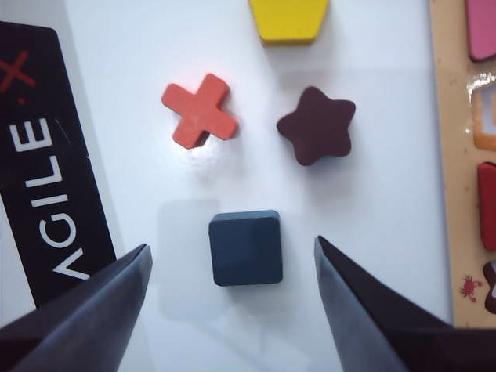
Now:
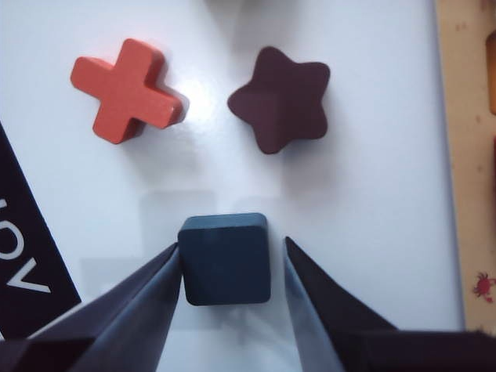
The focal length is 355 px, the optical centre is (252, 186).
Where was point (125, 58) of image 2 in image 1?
[205, 86]
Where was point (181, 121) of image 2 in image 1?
[237, 137]
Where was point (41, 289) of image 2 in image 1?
[82, 277]
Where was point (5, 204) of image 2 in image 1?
[66, 199]
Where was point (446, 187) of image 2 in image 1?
[440, 204]
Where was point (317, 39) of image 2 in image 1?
[346, 84]
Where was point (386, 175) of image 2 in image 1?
[393, 191]
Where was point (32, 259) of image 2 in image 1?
[80, 249]
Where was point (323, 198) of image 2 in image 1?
[342, 207]
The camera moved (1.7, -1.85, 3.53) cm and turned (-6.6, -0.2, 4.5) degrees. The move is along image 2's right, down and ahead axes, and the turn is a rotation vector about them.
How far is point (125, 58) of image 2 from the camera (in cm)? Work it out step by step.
Same point in image 1: (205, 86)
Lens distortion: small
With the camera's turn undone = (205, 86) rotated by (6.6, 0.2, -4.5) degrees = (195, 44)
Disparity in x = 195 - 125 = 70 px
Pixels from centre = 195 - 252 = -57 px
Depth = (focal length * move right - pixels from centre * move ahead) / disparity = (355 * 1.7 - (-57) * 3.53) / 70 = (603.5 - (-201.21)) / 70 = 804.71 / 70 = 11.5 cm
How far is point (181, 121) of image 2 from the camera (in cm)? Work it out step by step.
Same point in image 1: (237, 137)
Lens distortion: small
With the camera's turn undone = (237, 137) rotated by (6.6, 0.2, -4.5) degrees = (232, 96)
Disparity in x = 232 - 181 = 51 px
Pixels from centre = 232 - 252 = -20 px
Depth = (focal length * move right - pixels from centre * move ahead) / disparity = (355 * 1.7 - (-20) * 3.53) / 51 = (603.5 - (-70.6)) / 51 = 674.1 / 51 = 13.2 cm
